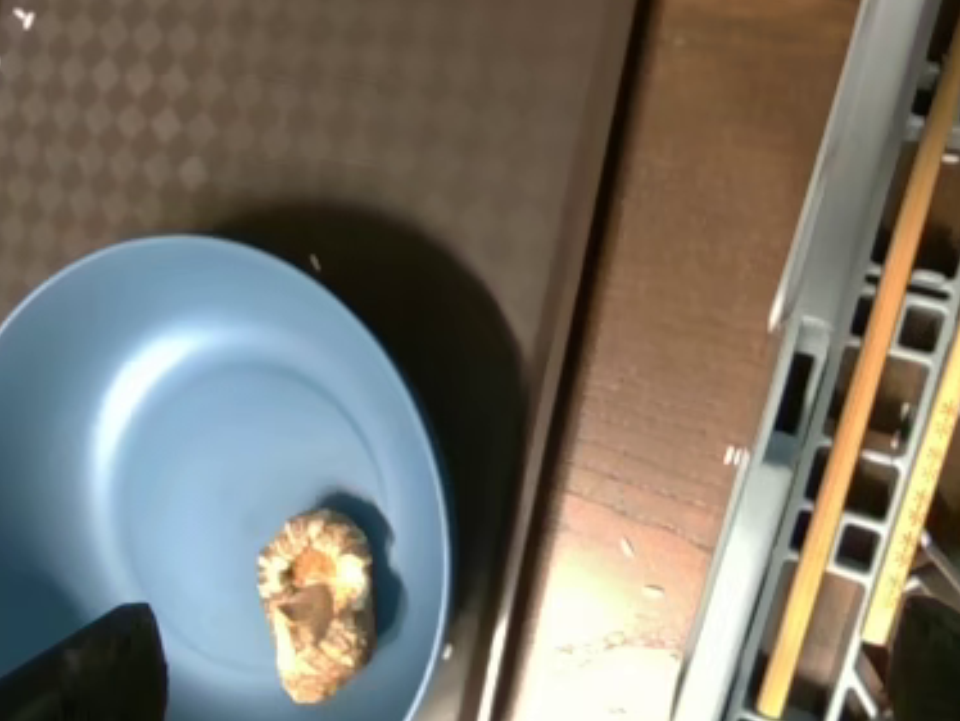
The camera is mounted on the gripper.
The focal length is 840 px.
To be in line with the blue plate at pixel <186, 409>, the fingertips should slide 5.3 in left.
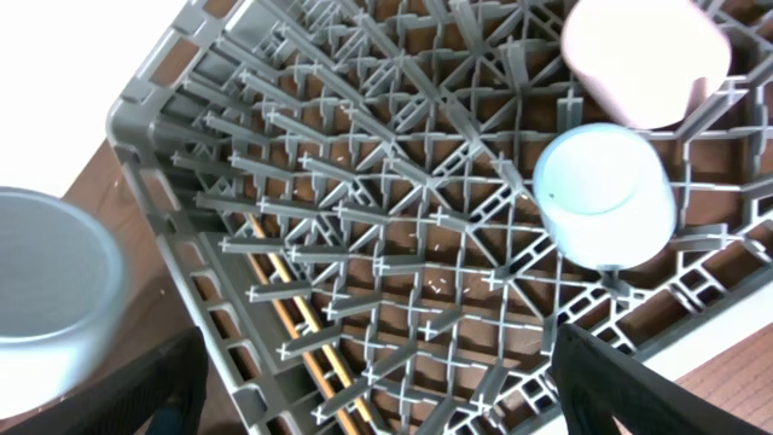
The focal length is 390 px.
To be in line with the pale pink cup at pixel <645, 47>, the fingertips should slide 5.4 in right.
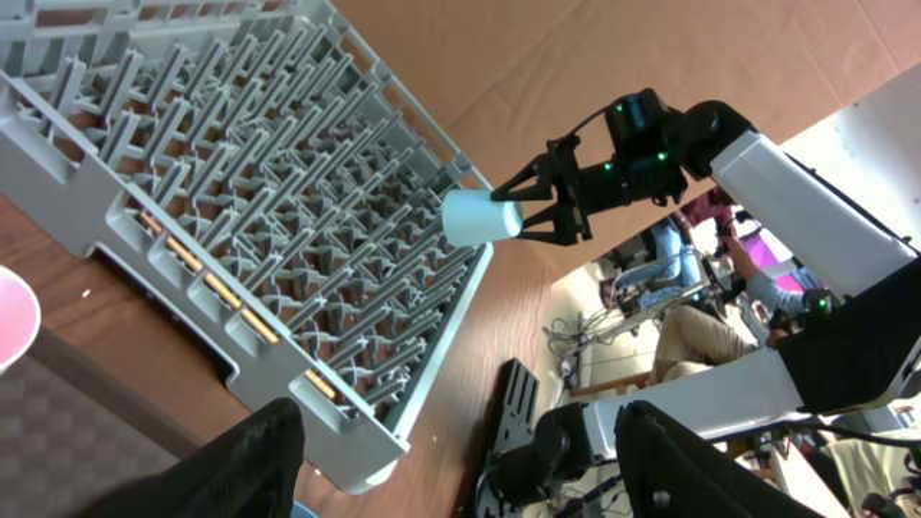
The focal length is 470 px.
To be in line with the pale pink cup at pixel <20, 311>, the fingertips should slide 9.9 in left.
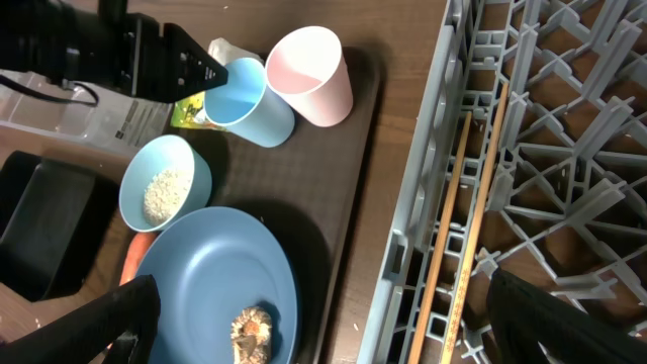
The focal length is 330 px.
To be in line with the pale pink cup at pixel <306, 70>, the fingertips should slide 0.6 in left.
